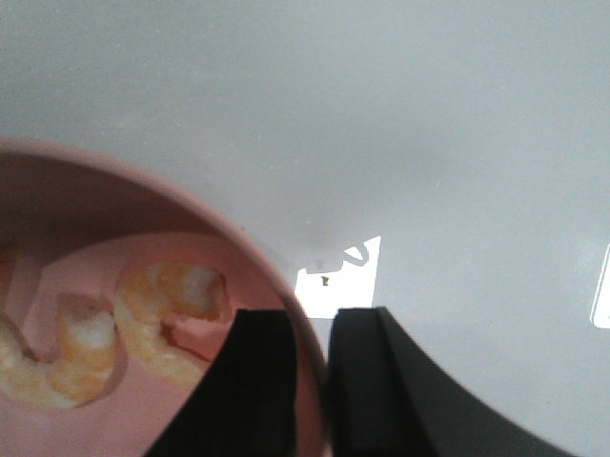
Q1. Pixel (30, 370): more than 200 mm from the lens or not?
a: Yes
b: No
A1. b: No

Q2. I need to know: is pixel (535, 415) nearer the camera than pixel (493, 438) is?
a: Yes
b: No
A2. b: No

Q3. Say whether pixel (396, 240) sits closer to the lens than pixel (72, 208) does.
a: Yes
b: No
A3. b: No

